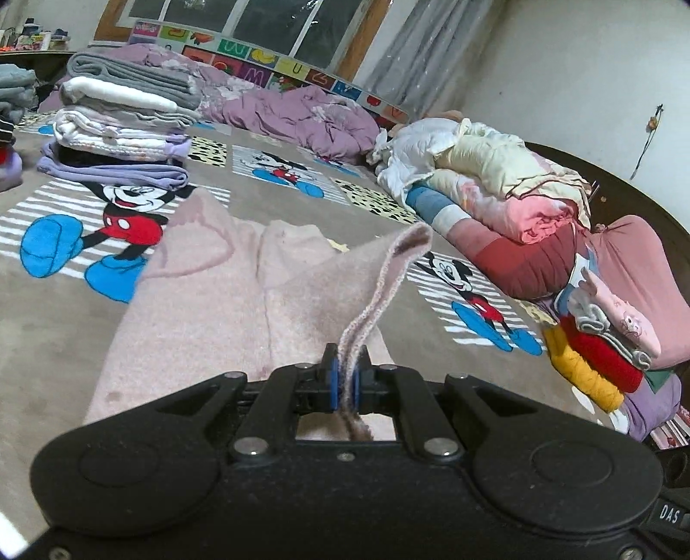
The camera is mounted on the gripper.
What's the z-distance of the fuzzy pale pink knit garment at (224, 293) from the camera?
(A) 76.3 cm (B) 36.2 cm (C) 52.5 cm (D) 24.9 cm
D
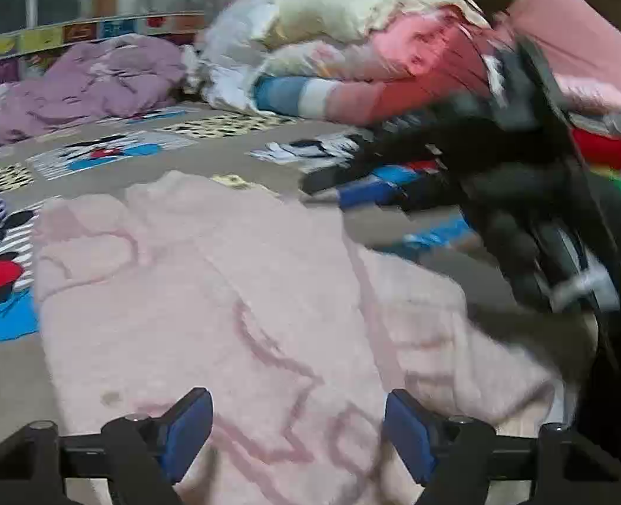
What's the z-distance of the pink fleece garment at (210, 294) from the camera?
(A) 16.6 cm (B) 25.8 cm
B
